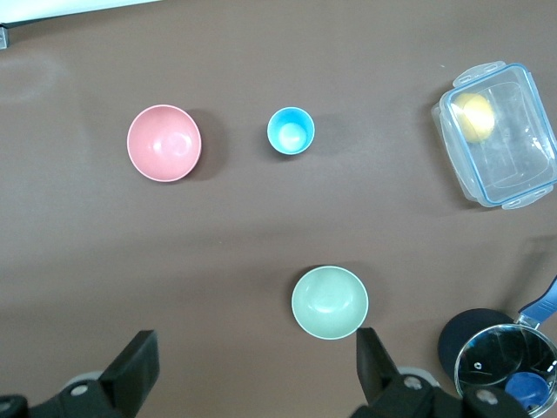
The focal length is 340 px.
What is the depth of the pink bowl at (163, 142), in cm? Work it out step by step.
True size ≈ 13.8 cm
Edges: (164, 104), (164, 182)
Size in pixels = 182 − 104 = 78 px
Depth = focal length × true size ÷ size in pixels = 340 × 13.8 ÷ 78 = 60.2 cm
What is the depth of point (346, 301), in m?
0.627
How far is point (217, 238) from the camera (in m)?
0.651
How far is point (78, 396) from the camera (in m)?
0.100
